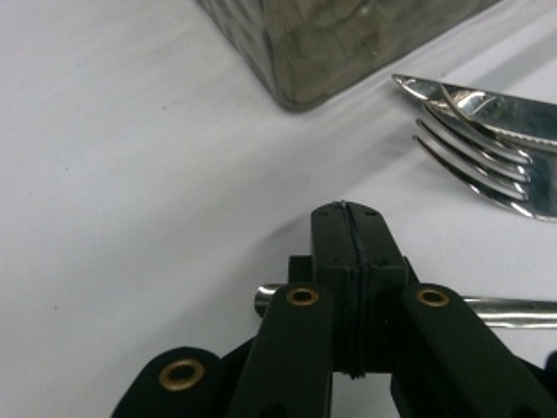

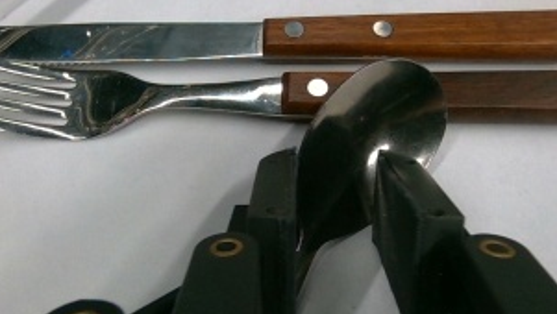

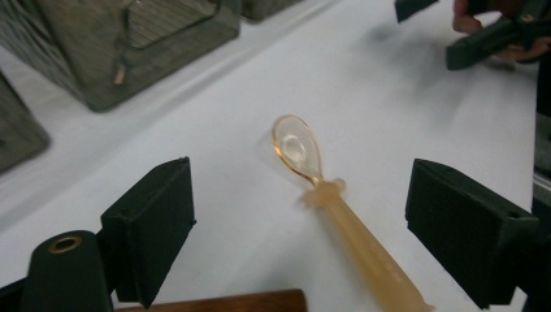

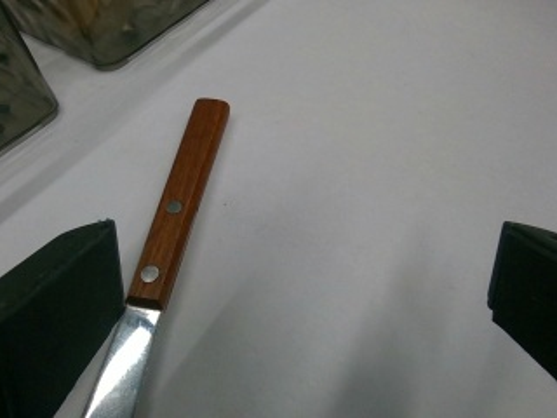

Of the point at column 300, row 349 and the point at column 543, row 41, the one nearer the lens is the point at column 300, row 349.
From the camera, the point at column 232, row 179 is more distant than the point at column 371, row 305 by 2.9 cm.
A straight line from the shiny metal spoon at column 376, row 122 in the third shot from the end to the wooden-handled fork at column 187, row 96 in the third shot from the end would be 6.1 cm long.
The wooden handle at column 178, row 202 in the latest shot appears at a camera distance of 14.1 cm.
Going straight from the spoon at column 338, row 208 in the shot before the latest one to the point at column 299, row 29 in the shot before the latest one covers 21.1 cm.
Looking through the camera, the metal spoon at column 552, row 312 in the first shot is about 10.0 cm away.
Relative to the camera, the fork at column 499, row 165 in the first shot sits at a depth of 11.5 cm.
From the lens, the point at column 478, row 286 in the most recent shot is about 13.5 cm away.
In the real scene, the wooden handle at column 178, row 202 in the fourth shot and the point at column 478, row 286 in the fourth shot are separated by 11.3 cm, point to point.
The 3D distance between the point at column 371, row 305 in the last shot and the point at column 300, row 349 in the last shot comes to 2.9 cm.
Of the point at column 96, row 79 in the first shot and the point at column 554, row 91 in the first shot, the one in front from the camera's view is the point at column 554, row 91 in the first shot.
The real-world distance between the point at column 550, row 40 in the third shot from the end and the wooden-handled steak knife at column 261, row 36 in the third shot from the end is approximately 8.8 cm.
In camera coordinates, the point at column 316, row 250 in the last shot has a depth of 14.2 cm.
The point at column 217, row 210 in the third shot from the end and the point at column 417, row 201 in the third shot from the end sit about 6.1 cm from each other.
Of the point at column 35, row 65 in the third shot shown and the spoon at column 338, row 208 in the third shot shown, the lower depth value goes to the spoon at column 338, row 208 in the third shot shown.
